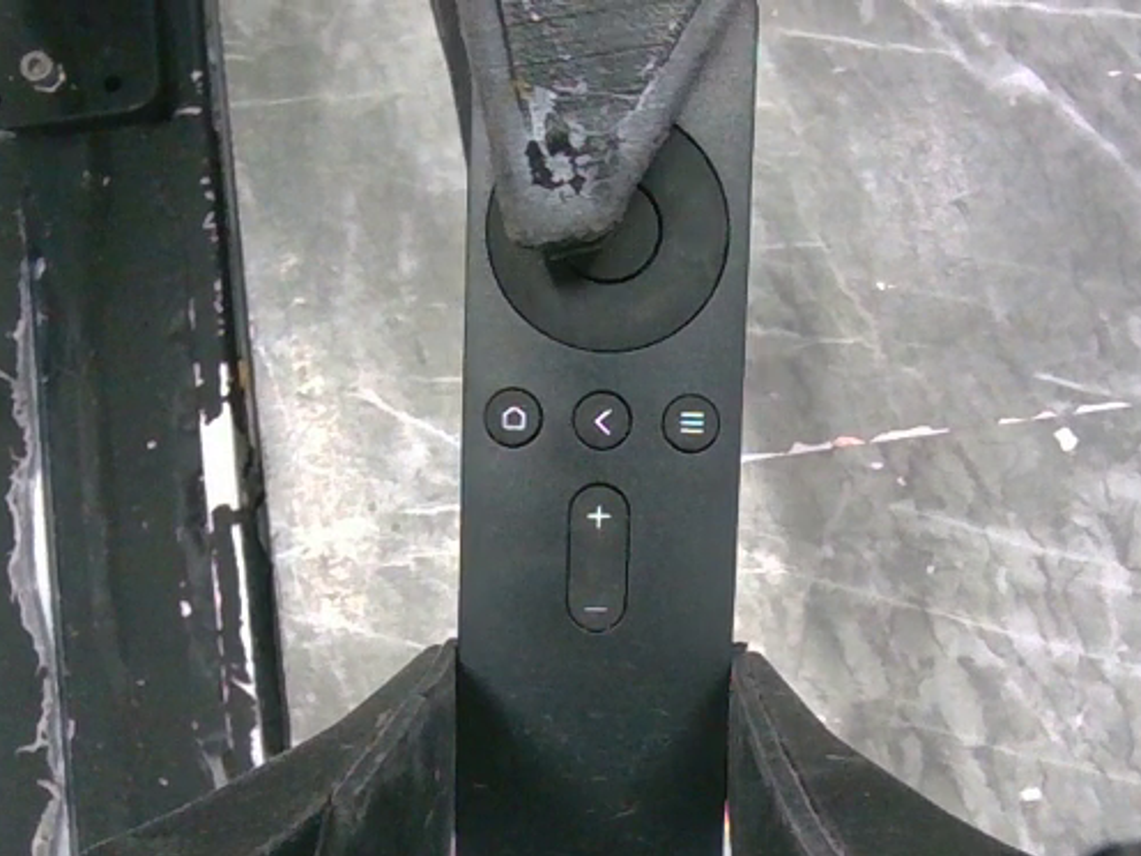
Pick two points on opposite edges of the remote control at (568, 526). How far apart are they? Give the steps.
Real size ≈ 3.7 cm
Endpoints: (463, 523), (734, 531)
Apparent size = √((734 - 463)² + (531 - 523)²) = 271 px
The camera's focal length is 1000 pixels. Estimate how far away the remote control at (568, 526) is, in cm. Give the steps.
Distance = focal length · real size / apparent size = 1000 · 3.7 / 271 = 13.7 cm
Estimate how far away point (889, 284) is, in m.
0.322
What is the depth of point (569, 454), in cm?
13.5
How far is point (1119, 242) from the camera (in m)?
0.322
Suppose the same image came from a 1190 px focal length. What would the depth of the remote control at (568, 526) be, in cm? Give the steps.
Distance = focal length · real size / apparent size = 1190 · 3.7 / 271 = 16.2 cm
